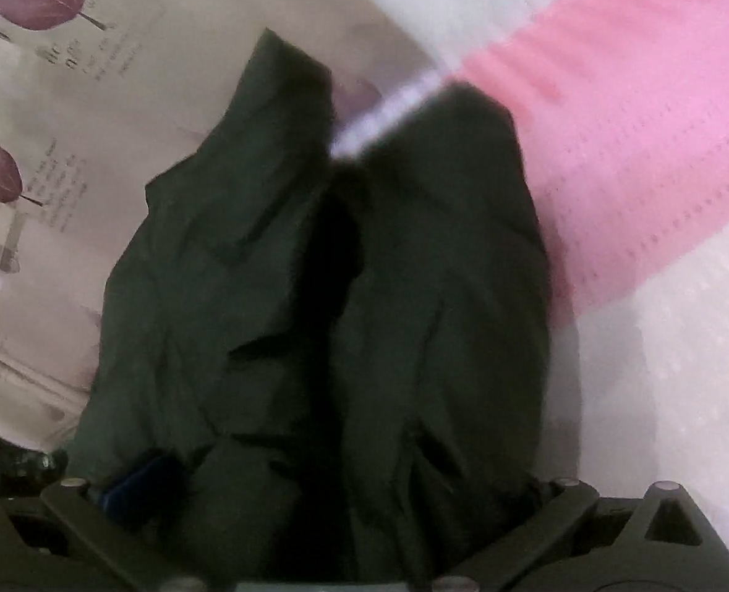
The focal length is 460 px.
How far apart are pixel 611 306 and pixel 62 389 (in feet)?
3.365

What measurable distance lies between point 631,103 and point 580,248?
85 millimetres

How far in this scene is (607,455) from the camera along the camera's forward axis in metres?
0.105

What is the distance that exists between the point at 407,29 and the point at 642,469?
418mm

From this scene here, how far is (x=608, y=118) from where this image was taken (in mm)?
180

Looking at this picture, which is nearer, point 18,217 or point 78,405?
point 18,217

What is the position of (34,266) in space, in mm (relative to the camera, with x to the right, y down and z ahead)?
(-580, -69, 671)

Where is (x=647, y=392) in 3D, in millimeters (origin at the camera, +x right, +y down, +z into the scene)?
(76, 23, 106)

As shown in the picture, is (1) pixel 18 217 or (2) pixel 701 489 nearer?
(2) pixel 701 489

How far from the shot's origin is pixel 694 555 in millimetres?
52

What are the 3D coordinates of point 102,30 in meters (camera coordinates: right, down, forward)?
(-0.243, -0.269, 0.344)

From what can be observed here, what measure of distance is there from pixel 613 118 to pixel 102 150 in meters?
0.536

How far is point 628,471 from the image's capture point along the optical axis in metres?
0.097

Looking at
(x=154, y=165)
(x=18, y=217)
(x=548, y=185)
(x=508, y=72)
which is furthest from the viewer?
(x=18, y=217)

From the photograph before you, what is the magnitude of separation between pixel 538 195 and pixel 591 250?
0.157ft

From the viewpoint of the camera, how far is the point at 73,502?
0.069m

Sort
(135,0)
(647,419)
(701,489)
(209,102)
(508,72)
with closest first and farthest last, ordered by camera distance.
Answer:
1. (701,489)
2. (647,419)
3. (508,72)
4. (135,0)
5. (209,102)

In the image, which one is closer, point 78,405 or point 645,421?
point 645,421

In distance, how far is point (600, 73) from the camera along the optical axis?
0.663 ft

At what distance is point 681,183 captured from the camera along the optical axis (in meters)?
0.131

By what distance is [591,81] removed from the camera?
8.06 inches

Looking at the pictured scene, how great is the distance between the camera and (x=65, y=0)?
31.2 centimetres
